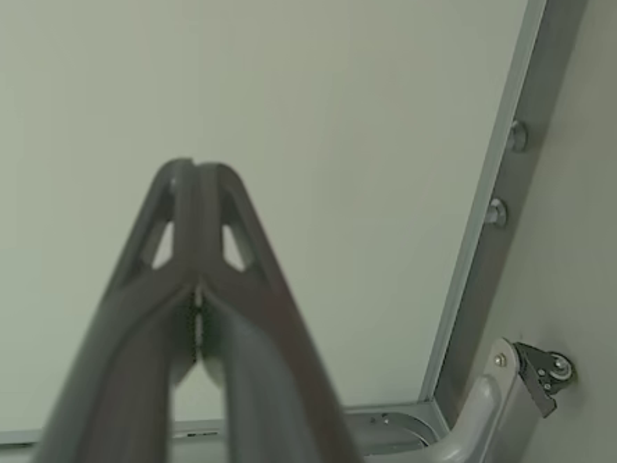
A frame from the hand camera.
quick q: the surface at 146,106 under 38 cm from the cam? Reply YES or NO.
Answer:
NO
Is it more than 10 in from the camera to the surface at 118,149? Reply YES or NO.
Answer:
YES
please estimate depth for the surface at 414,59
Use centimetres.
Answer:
Approx. 71.4 cm
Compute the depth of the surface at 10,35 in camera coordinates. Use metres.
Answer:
Approx. 0.585 m
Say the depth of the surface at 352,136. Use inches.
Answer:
Approx. 29.6 in
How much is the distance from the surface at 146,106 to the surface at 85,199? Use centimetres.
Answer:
Approx. 12.9 cm
